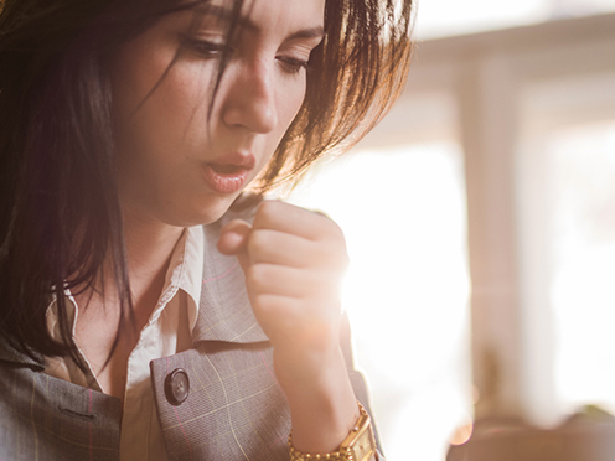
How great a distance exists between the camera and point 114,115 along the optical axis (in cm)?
83

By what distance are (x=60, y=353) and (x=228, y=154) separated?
0.20 meters

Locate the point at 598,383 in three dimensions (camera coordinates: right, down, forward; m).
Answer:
(0.73, 0.38, 2.58)

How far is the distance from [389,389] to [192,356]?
168cm

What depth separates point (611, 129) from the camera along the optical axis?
2687mm

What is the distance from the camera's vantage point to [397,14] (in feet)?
3.36

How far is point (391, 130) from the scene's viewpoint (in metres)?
2.77

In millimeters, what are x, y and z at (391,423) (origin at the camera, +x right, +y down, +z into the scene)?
(199, 459, 2456)

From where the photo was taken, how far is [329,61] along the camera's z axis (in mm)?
979

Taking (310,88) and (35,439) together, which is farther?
(310,88)

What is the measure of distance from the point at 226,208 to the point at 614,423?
0.45 meters

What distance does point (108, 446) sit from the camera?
757mm

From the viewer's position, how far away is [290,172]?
103 cm

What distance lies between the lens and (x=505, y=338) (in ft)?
8.40

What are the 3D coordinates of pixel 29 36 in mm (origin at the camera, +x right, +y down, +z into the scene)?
(-222, -155, 824)

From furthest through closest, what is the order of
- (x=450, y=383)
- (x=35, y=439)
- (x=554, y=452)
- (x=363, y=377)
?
(x=450, y=383) > (x=363, y=377) > (x=35, y=439) > (x=554, y=452)

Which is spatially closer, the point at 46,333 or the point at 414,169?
the point at 46,333

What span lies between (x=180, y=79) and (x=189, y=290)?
0.19 meters

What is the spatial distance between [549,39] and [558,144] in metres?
0.27

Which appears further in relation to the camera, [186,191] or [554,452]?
[186,191]

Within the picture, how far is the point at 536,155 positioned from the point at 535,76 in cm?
21

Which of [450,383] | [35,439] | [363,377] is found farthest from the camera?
[450,383]

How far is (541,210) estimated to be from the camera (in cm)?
269
